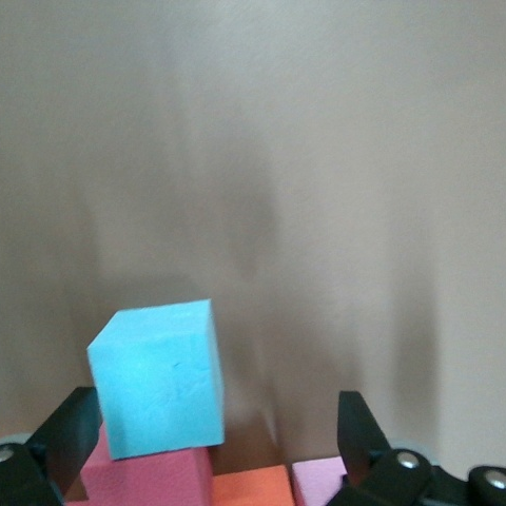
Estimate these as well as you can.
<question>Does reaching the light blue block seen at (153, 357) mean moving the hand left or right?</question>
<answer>left</answer>
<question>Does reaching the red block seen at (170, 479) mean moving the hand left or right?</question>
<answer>left</answer>
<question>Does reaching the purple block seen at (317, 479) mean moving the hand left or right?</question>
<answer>right</answer>
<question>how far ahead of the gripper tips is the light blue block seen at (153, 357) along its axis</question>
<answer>3.4 cm</answer>
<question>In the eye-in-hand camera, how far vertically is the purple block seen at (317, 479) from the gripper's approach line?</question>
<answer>down by 8.6 cm</answer>
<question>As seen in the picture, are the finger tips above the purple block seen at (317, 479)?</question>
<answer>yes</answer>
